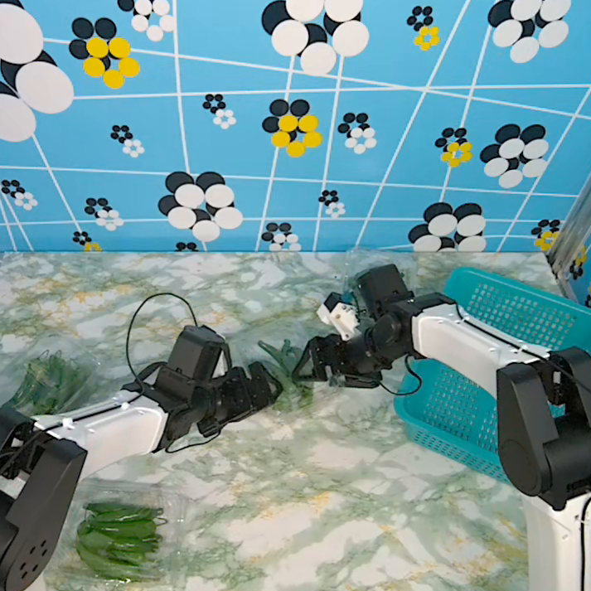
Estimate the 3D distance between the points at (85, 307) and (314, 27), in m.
0.624
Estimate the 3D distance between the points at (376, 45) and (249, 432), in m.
0.639
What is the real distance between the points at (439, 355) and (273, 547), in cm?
36.9
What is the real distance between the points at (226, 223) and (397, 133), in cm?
35.9
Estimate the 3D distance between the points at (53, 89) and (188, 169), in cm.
26.7
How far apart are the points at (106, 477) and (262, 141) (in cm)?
62.0
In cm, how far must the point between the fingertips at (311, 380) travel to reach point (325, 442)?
10.1
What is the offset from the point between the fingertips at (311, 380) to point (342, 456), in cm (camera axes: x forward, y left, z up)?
-3.2, -4.5, -11.7
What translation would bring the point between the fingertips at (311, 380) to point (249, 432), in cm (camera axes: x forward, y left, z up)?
-0.5, 10.0, -8.4
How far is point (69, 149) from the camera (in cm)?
108.6
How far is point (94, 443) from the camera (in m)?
0.557
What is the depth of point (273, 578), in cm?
84.4
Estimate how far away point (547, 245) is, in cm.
124.3
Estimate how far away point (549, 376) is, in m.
0.607
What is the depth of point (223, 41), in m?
0.935
